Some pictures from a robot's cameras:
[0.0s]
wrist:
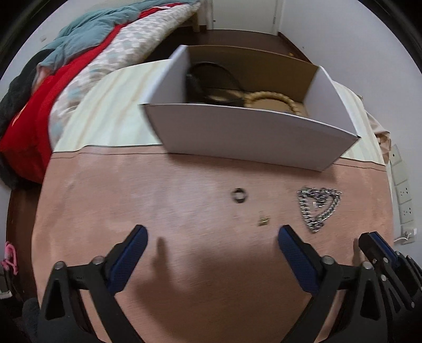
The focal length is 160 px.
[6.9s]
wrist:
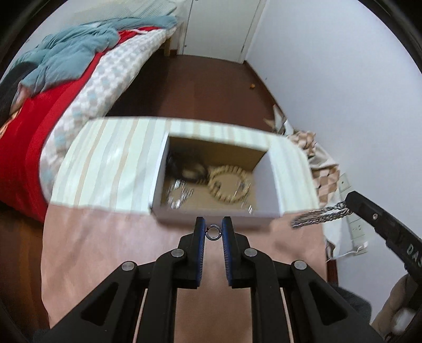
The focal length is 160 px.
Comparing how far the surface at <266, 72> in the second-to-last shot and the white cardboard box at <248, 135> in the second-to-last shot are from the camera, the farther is the surface at <266, 72> in the second-to-last shot.
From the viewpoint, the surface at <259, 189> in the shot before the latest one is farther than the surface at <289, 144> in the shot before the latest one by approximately 2.5 cm.
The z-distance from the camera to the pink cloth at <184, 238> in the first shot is 13.2 cm.
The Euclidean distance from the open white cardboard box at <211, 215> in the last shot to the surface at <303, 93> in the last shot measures 118.7 cm.
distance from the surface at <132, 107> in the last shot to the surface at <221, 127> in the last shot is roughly 91.4 cm
